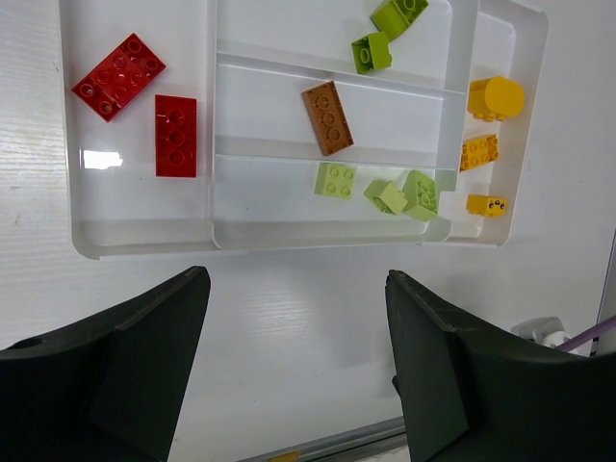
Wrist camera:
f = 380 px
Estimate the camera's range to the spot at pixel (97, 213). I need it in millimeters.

310 millimeters.

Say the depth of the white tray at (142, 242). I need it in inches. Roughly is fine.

13 inches.

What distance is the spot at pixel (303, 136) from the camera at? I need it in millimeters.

367 millimeters.

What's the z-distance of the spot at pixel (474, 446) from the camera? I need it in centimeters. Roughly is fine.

7 centimeters.

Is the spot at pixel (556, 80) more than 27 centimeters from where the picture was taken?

Yes.

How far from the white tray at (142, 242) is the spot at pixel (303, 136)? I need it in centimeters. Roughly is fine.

18 centimeters.

